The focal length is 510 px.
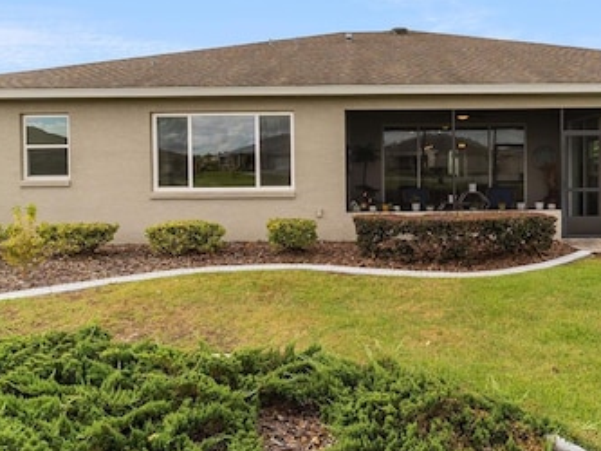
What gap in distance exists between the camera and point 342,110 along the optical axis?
1082 cm

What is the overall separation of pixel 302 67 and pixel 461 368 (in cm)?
910

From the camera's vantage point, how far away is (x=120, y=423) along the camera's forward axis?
3022 millimetres

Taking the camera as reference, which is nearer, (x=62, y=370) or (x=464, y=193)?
(x=62, y=370)

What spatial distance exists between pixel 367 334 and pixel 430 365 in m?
1.01

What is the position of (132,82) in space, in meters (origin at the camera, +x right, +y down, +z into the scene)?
(-3.49, -3.10, 11.38)

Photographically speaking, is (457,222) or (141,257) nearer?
(457,222)

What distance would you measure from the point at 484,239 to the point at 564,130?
4524 millimetres

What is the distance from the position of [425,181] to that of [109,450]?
36.1 ft

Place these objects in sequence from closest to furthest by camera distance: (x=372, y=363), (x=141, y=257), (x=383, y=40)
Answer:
(x=372, y=363) < (x=141, y=257) < (x=383, y=40)

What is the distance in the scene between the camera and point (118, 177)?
11.6m

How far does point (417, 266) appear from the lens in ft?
28.2

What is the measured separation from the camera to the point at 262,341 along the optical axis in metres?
5.58

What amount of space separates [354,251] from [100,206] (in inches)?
221

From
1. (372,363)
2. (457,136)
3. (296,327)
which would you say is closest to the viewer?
(372,363)

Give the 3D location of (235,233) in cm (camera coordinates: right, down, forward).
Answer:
(-130, 13, 1137)

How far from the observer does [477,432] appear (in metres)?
3.00

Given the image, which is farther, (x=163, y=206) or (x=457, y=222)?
(x=163, y=206)

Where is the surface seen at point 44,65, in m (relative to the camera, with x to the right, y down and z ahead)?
(-6.24, -4.03, 13.58)

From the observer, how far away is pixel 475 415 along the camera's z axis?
10.3 feet

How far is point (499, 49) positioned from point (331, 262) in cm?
884

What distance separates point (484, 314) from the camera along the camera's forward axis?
596cm

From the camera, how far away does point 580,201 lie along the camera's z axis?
11.1 metres
